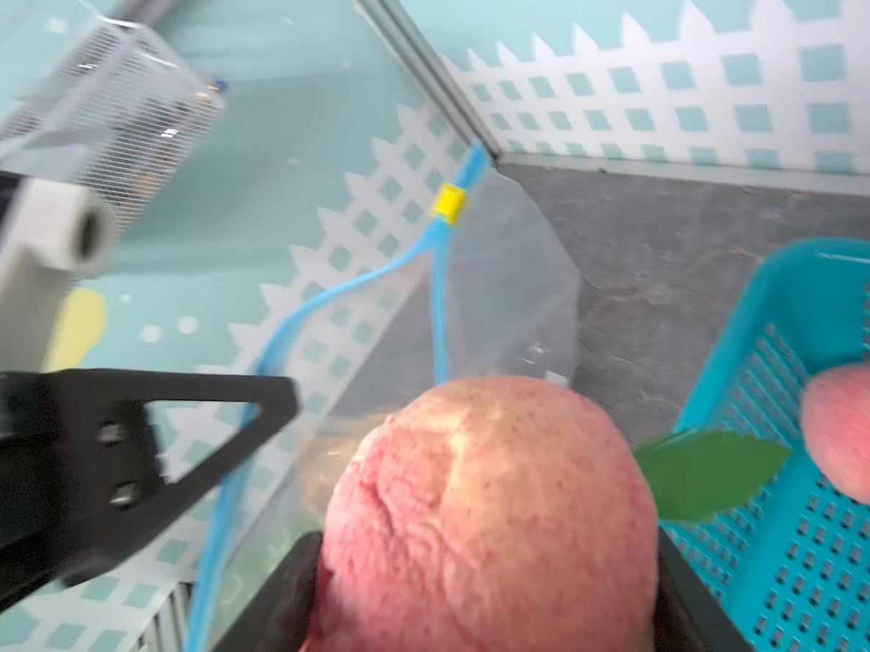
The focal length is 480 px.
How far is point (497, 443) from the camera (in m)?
0.08
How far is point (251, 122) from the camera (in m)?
0.59
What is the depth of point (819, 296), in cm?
28.9
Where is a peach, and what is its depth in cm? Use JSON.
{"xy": [482, 628], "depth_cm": 6.6}
